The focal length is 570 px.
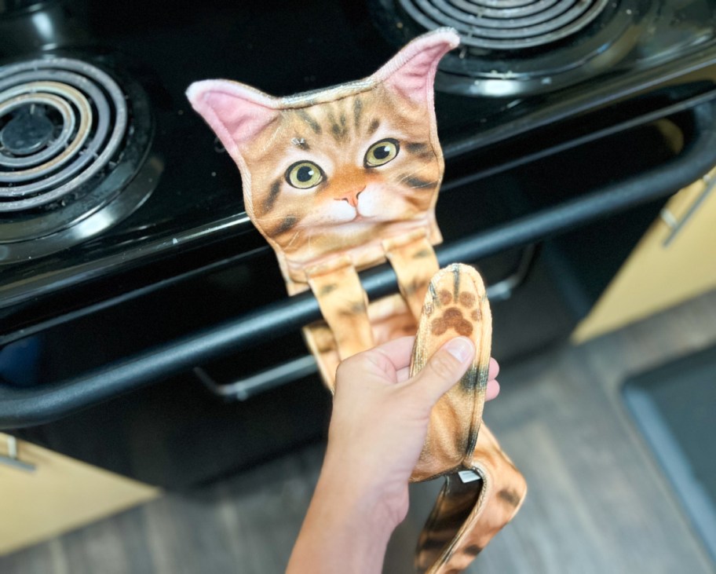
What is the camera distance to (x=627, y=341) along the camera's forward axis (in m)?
1.10

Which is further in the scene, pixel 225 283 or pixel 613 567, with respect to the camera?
pixel 613 567

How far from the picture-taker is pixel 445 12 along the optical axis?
0.51 meters

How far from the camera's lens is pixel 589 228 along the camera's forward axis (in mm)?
610

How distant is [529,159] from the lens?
0.47 metres

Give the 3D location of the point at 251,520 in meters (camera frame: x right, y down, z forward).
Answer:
(-0.19, 0.41, 1.01)

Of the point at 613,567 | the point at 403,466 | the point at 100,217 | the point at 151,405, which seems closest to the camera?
the point at 403,466

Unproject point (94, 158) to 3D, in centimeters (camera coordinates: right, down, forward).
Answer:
(-20, -10, 43)

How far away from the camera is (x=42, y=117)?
0.46 m

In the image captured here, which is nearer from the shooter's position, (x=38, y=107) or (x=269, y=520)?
(x=38, y=107)

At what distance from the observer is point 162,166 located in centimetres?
43

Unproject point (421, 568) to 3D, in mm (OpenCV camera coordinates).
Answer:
(50, 221, 451)

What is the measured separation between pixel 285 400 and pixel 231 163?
366mm

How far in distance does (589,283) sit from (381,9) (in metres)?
0.44

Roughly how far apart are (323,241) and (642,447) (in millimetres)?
857

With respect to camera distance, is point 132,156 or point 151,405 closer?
point 132,156

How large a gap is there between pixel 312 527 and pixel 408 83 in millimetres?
266

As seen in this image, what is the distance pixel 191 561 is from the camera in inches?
38.7

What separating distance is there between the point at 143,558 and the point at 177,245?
0.81m

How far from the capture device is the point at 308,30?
51 cm

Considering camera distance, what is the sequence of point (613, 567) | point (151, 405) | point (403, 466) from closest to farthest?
point (403, 466) < point (151, 405) < point (613, 567)

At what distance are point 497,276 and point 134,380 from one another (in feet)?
1.31

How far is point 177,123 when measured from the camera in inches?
17.9
